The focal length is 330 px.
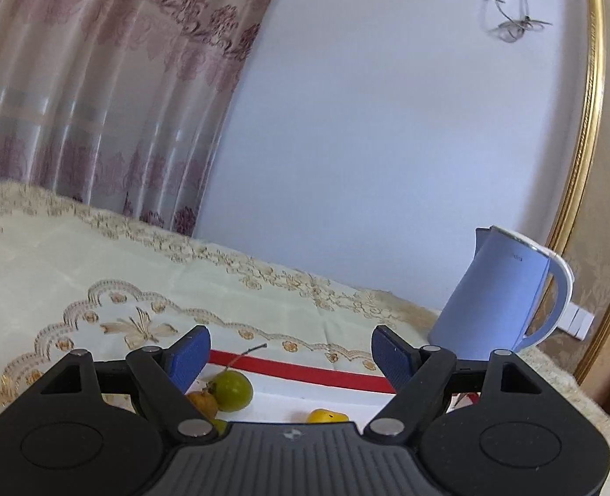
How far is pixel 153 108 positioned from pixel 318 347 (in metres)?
0.921

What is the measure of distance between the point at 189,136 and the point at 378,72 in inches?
29.14

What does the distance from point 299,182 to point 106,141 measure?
0.688 meters

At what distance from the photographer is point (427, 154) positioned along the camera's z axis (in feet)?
3.447

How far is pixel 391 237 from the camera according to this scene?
1.143 meters

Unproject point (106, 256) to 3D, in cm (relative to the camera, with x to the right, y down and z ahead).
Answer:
(-27.0, 1.1, 38.8)

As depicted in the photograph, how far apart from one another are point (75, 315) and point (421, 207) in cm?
106.8

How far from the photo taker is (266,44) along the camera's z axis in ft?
3.672

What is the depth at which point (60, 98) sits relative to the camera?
0.599m

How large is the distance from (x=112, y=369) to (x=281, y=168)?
1.172m

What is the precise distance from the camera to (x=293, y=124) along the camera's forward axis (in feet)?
3.808

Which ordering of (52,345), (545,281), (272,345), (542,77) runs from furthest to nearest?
1. (542,77)
2. (545,281)
3. (272,345)
4. (52,345)

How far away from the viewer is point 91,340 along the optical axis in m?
0.243

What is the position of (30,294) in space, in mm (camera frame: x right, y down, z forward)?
(-283, 47, 248)

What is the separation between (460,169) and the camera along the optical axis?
1006 millimetres

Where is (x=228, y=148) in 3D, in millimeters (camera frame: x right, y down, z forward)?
(-299, -393, 1229)

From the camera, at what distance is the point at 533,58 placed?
0.817 meters

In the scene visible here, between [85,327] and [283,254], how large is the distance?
1013 mm

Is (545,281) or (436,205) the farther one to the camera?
(436,205)

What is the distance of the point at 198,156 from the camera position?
122.4cm

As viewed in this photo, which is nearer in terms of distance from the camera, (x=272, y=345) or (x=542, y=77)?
(x=272, y=345)

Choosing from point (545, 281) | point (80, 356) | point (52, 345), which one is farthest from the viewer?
point (545, 281)

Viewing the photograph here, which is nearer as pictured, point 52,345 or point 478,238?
point 52,345
